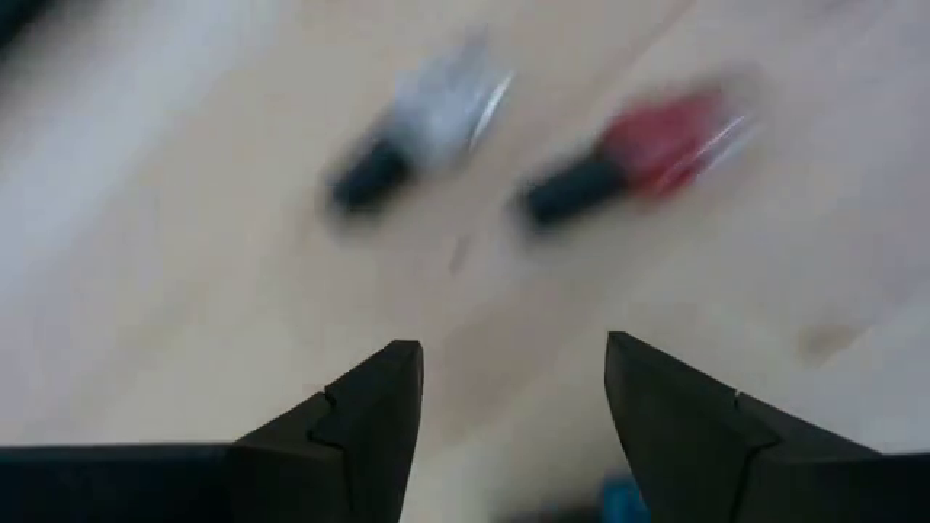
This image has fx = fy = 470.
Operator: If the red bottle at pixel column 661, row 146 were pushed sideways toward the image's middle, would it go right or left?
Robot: Left
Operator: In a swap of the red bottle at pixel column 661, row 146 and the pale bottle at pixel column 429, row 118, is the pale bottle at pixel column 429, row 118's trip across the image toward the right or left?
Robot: Right
